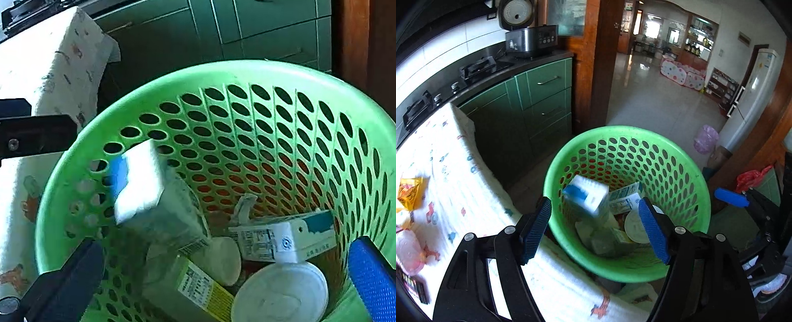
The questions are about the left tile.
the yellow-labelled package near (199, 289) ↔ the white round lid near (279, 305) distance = 73 mm.
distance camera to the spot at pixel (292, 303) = 250 mm.
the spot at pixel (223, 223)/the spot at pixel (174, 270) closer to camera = The spot at pixel (174, 270).
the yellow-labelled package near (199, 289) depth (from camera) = 272 mm.
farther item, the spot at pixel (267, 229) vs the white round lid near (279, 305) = The spot at pixel (267, 229).
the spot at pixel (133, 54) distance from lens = 835 mm.
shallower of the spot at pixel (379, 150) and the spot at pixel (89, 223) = The spot at pixel (379, 150).
